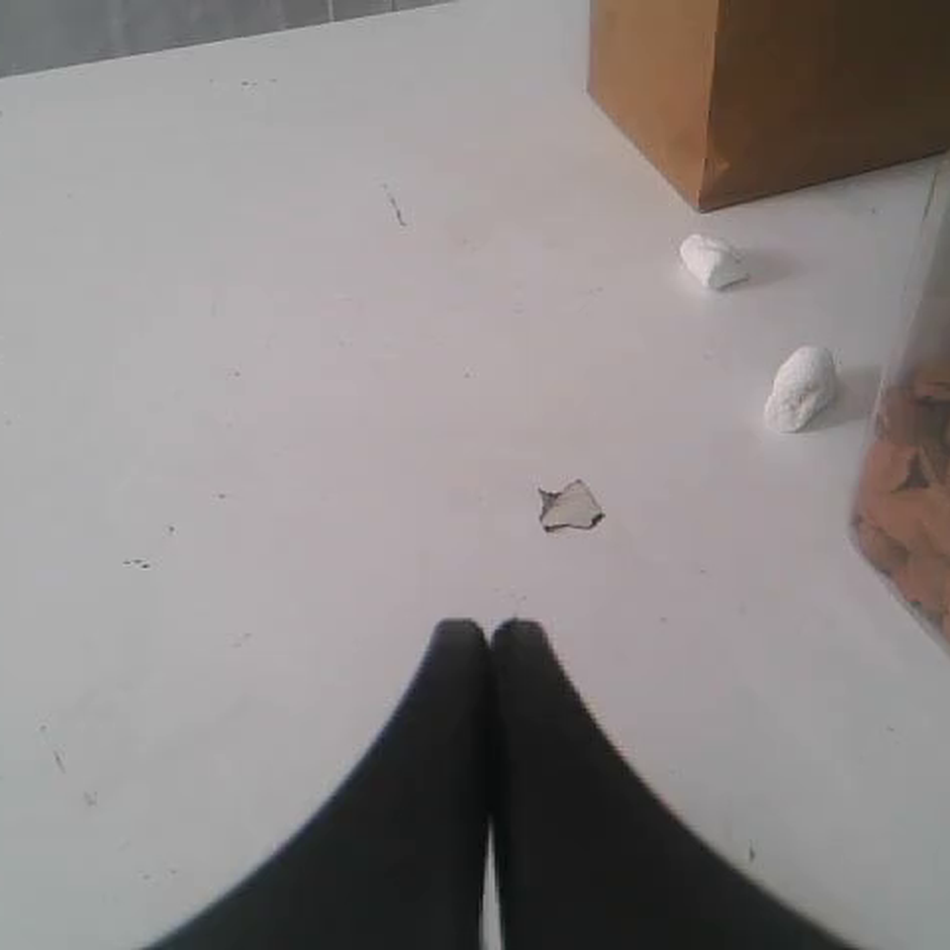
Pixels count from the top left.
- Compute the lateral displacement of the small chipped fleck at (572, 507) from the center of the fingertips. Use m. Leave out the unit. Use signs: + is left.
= -0.030
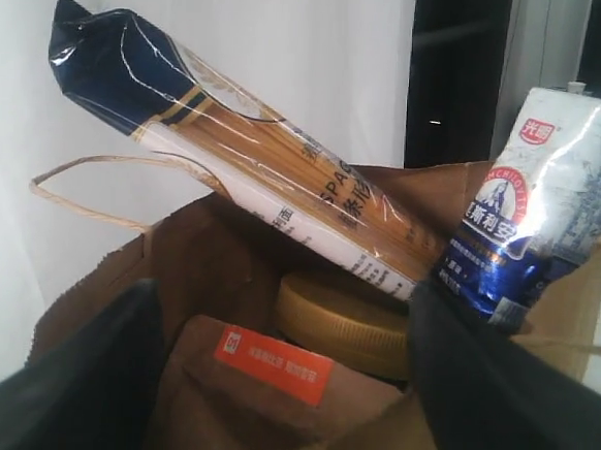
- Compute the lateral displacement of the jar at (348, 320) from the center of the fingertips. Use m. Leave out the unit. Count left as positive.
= -0.027
